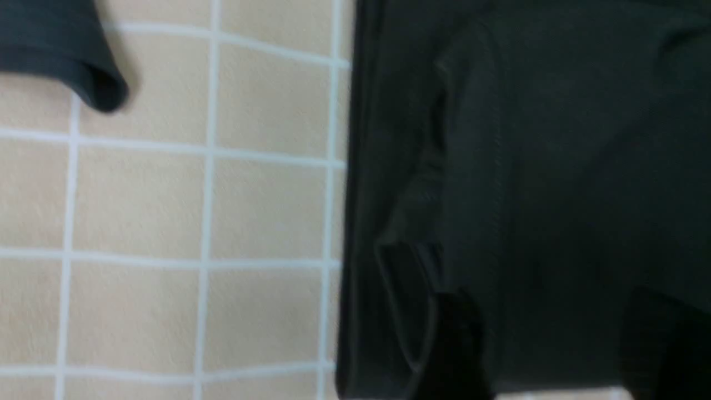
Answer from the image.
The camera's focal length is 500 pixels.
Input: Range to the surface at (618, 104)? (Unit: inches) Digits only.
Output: 7.0
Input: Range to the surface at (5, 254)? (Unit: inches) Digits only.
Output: 6.6
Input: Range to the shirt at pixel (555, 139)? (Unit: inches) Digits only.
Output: 6.9
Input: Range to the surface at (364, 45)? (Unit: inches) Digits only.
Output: 7.7
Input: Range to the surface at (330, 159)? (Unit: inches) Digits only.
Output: 7.7
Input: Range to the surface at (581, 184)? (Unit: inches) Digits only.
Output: 7.0
